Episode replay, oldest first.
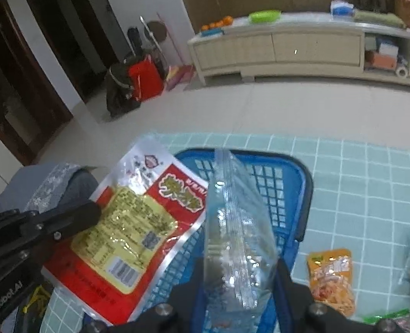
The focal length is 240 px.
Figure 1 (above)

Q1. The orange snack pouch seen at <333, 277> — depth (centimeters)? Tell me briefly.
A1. Roughly 22.7 cm.

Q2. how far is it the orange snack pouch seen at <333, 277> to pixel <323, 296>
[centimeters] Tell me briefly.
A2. About 2.7 cm, straight-line.

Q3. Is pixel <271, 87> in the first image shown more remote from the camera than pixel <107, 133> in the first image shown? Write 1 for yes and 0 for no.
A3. 0

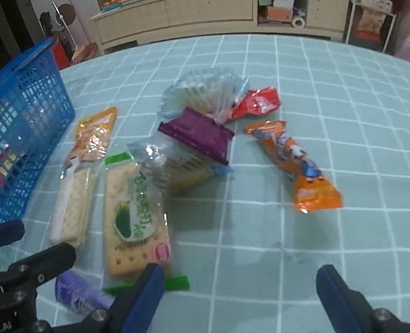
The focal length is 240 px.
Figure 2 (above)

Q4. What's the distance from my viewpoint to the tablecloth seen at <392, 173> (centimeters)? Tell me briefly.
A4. I'd estimate 17.8 cm.

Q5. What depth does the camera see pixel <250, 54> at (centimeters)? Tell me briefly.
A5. About 33.9 cm.

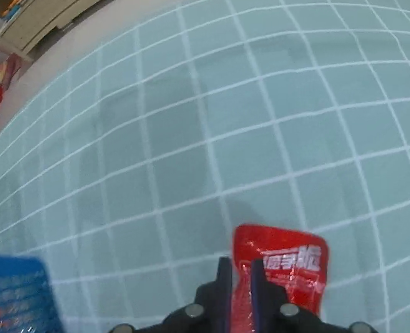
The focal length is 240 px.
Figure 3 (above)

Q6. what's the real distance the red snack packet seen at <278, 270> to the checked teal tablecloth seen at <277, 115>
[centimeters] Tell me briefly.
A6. Looks like 10.0 cm.

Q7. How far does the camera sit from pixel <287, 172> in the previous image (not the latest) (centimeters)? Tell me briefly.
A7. Maybe 18.9 cm.

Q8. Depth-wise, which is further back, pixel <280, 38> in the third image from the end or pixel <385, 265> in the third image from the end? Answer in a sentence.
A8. That would be pixel <280, 38> in the third image from the end.

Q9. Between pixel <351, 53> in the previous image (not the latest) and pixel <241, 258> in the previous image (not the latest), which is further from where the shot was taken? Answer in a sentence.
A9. I'd go with pixel <351, 53> in the previous image (not the latest).

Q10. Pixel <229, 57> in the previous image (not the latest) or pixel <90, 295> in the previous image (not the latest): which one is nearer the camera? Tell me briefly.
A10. It's pixel <90, 295> in the previous image (not the latest).

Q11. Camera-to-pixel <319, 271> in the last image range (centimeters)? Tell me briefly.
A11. 10.9 cm or so.

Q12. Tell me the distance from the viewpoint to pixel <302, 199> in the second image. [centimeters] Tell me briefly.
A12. Roughly 15.0 cm.

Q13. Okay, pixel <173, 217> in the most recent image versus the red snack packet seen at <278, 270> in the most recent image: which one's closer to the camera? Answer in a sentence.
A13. The red snack packet seen at <278, 270> in the most recent image is the nearer one.

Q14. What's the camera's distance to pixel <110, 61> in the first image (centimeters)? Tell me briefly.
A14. 320.8 cm.

